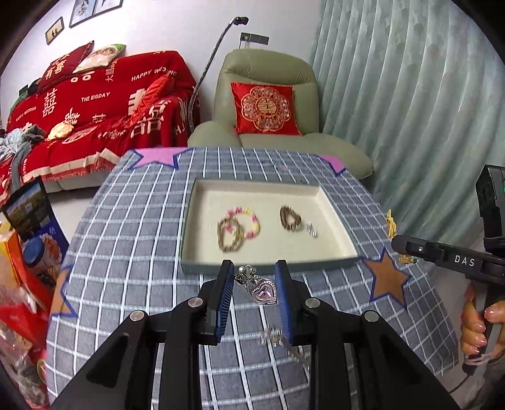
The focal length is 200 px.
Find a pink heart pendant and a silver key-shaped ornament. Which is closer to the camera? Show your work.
Pink heart pendant: at (264, 289), depth ≈ 12.2 cm
Silver key-shaped ornament: at (281, 342), depth ≈ 21.2 cm
Comparison: 12.2 < 21.2
Answer: pink heart pendant
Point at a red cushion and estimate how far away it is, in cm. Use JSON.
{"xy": [265, 109], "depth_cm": 104.5}
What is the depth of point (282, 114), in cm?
107.6
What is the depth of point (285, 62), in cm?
109.0
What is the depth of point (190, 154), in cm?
53.9
